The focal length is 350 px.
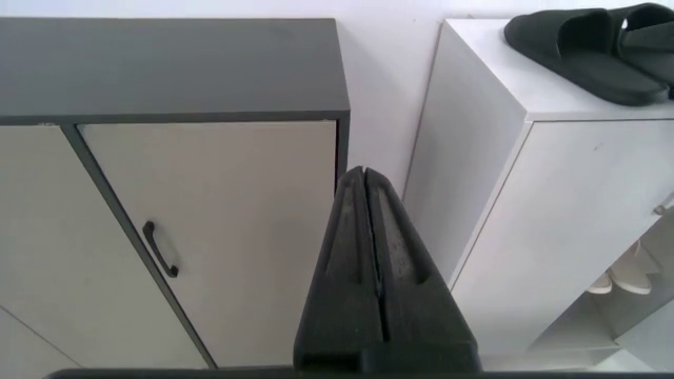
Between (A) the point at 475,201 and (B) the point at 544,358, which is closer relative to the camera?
(A) the point at 475,201

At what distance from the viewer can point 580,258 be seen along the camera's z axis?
49.5cm

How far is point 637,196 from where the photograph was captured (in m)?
0.414

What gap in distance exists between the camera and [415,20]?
0.520 metres

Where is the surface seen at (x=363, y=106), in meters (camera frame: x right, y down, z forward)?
(0.049, -0.155, 0.608)

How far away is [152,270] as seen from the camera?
1.460 ft

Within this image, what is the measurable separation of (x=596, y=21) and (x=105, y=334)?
0.812m

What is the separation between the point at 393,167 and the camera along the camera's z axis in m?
0.703

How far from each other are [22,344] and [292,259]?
483 mm

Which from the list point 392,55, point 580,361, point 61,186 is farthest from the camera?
point 580,361

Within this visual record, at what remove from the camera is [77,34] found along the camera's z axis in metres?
0.427

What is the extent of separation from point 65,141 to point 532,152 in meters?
0.455

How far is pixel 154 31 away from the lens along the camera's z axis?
1.436 ft

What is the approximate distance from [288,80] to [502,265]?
0.389 meters

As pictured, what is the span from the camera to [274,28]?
0.453 m

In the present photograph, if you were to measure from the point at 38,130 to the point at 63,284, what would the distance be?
251 mm

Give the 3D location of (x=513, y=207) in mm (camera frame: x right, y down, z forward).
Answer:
(214, 16, 413)

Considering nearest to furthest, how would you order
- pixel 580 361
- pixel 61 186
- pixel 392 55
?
pixel 61 186
pixel 392 55
pixel 580 361

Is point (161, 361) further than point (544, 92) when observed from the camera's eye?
Yes

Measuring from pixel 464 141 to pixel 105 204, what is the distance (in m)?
0.435

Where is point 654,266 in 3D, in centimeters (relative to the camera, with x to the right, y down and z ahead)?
(59.8, 13.5, 64.0)

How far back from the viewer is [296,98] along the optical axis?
329mm

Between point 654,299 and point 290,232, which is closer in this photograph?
point 290,232
